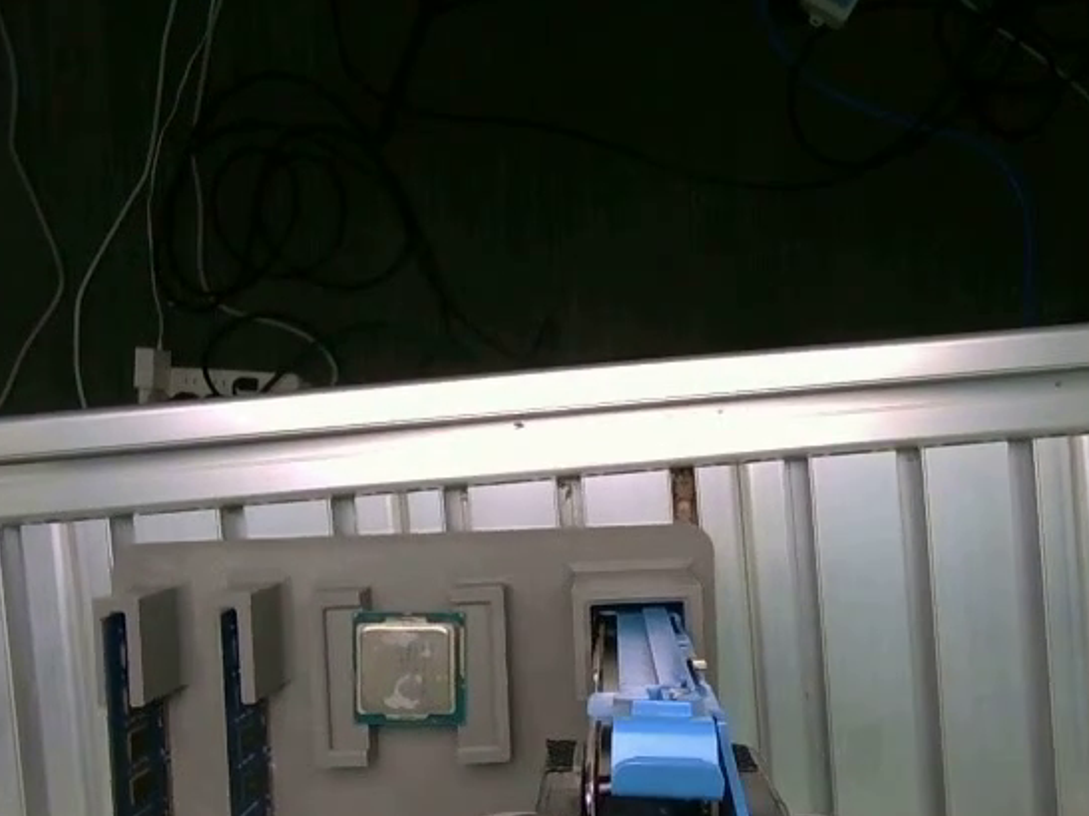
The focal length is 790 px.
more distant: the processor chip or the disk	The processor chip.
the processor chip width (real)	1.4 in.
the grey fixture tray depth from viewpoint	10.7 in.
